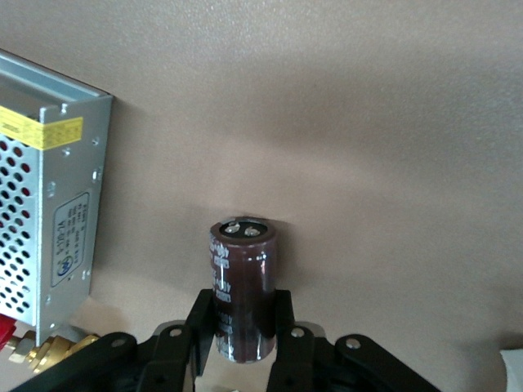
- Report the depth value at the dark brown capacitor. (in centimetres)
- 13.1 cm
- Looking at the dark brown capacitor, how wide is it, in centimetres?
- 2.7 cm
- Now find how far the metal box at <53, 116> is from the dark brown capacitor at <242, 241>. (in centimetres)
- 8.3 cm
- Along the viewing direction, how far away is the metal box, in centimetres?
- 11.1 cm
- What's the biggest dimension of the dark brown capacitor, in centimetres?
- 6.7 cm
